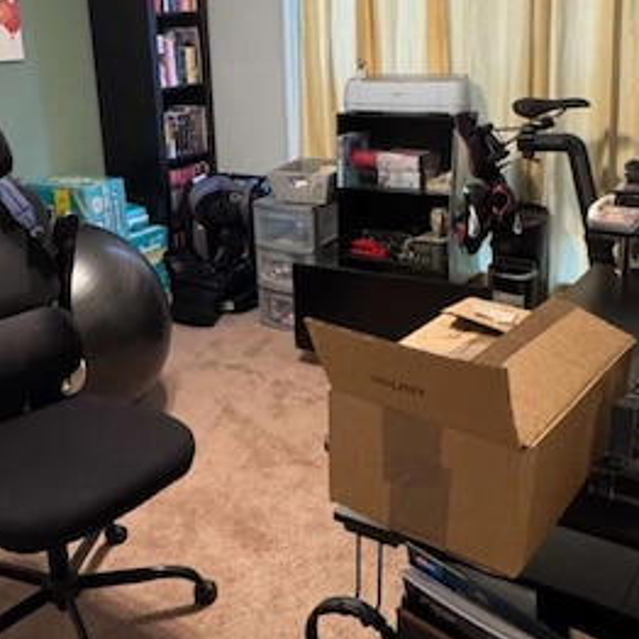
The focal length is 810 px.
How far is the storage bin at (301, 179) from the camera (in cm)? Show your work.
Opposite edges: (267, 182), (335, 182)
True size ≈ 30.3 cm
Size in pixels = 335 − 267 = 68 px
Distance from the camera = focal length × true size / size in pixels = 810 × 30.3 / 68 = 360.9 cm
